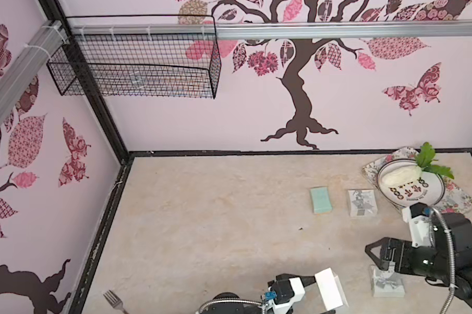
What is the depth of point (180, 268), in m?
0.970
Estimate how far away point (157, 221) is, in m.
1.073
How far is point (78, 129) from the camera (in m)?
1.000
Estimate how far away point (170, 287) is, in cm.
94.0
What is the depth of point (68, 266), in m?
0.961
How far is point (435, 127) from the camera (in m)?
1.216
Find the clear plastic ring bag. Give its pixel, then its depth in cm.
(362, 203), 105.6 cm
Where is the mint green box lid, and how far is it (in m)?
(321, 202), 1.074 m
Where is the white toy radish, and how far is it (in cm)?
(425, 160), 116.1 cm
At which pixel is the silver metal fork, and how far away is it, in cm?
(115, 300), 91.2 cm
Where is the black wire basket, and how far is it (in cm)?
(152, 56), 96.9 cm
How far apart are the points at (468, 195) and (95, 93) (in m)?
1.101
